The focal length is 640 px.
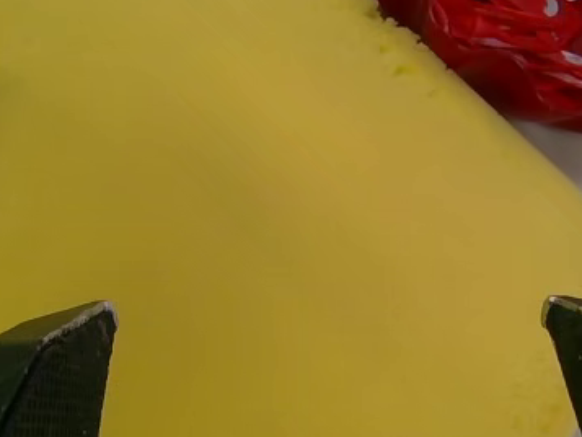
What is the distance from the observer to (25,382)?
6.6 cm

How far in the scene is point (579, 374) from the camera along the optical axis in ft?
0.301

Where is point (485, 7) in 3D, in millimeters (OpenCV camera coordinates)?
(95, -103, 322)

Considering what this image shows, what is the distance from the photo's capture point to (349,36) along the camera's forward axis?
28.6 cm

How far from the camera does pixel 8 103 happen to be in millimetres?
184

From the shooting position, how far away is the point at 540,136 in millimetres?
325

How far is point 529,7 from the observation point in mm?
410

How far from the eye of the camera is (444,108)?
28.2 cm

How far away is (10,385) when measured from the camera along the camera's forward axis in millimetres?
65

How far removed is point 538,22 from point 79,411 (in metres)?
0.348

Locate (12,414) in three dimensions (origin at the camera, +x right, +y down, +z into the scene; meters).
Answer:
(-0.028, 0.020, 0.062)

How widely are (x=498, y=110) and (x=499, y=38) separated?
0.112ft

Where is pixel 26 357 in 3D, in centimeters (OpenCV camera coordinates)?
(-2.9, 1.5, 6.9)

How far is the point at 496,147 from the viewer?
0.280 metres
